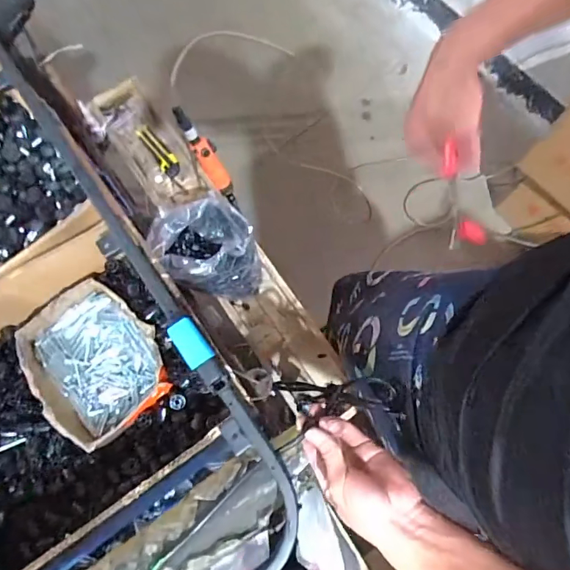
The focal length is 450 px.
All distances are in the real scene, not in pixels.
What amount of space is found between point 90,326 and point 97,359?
0.049 meters

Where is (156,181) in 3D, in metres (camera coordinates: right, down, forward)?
(-0.277, -0.223, 0.968)

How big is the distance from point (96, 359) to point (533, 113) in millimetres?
1641

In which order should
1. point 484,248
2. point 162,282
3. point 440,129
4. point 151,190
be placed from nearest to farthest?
point 440,129
point 162,282
point 151,190
point 484,248

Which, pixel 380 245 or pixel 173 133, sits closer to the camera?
pixel 173 133

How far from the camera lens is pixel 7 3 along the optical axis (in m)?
0.717

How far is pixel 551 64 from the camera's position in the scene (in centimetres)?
107.3

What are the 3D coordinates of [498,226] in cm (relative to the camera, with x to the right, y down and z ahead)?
(70.9, -19.5, 148.9)

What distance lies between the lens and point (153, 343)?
2.047 ft

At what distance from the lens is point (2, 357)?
0.657m

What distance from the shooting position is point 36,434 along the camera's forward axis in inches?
25.38

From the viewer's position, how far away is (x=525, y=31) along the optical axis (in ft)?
1.375

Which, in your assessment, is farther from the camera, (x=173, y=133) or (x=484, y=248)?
(x=484, y=248)

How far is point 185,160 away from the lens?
3.171 ft

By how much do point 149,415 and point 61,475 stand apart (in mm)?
159

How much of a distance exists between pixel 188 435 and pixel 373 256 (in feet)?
3.787

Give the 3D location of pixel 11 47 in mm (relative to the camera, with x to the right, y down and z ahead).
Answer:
(-464, -404, 763)

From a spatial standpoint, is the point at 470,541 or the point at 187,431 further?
the point at 187,431

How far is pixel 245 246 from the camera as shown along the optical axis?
0.788 m

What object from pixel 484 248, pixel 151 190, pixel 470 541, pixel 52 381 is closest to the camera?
pixel 470 541

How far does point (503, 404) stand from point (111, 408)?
0.527m

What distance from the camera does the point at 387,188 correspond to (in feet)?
5.069

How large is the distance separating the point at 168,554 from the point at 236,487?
9.4 cm
